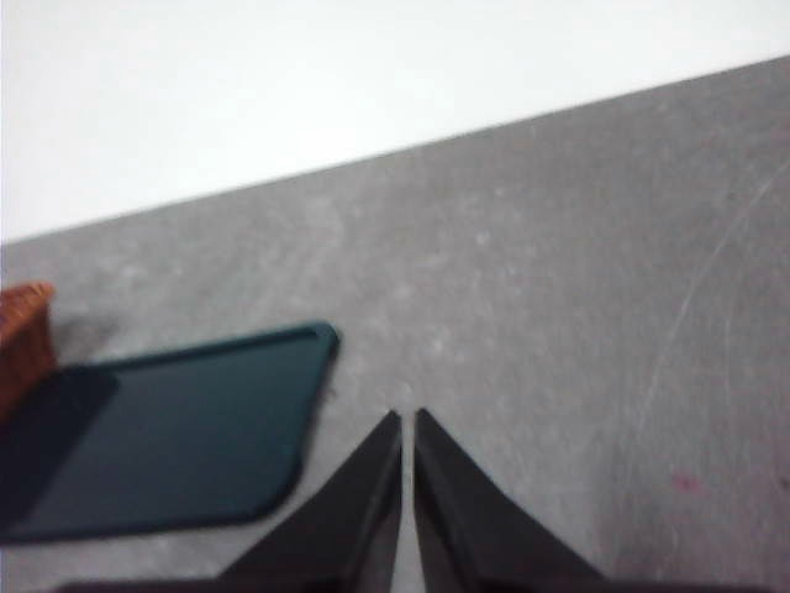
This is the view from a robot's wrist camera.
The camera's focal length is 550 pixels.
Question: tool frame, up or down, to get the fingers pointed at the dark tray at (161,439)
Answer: Down

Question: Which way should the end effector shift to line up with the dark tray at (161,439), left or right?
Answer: Left

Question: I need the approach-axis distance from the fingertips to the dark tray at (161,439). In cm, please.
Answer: 20.3 centimeters

